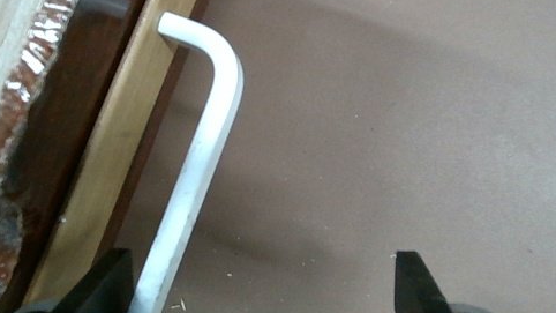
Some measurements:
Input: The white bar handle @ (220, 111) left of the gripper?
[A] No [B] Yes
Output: B
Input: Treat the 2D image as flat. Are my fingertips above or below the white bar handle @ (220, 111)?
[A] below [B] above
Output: A
